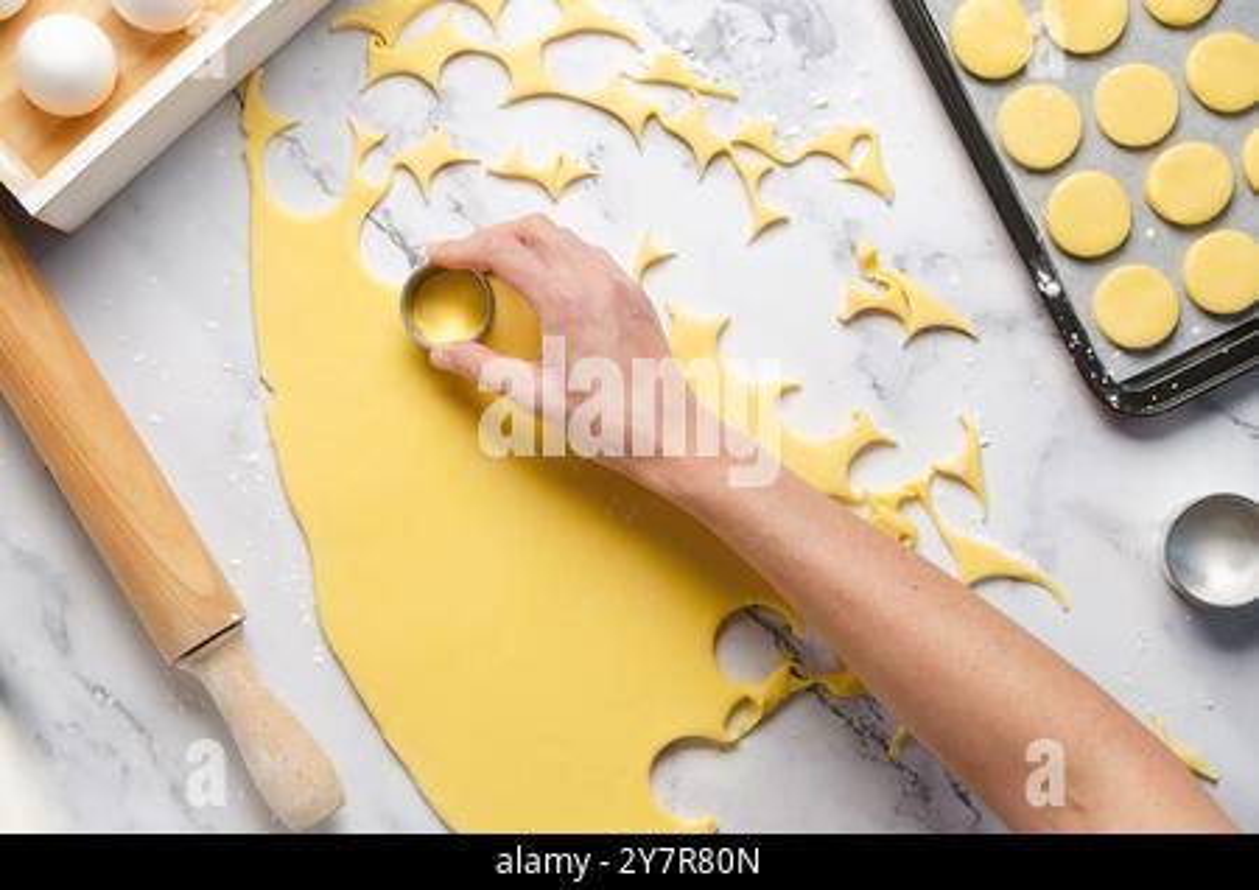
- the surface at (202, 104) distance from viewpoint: 118.2 centimeters
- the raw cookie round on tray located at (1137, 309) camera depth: 118.2 centimeters
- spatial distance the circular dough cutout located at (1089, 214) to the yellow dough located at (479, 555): 34.2 centimeters
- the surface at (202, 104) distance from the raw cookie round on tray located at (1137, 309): 46.8 centimeters
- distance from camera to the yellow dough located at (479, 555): 117.3 centimeters
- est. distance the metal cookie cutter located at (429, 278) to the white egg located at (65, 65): 19.8 centimeters
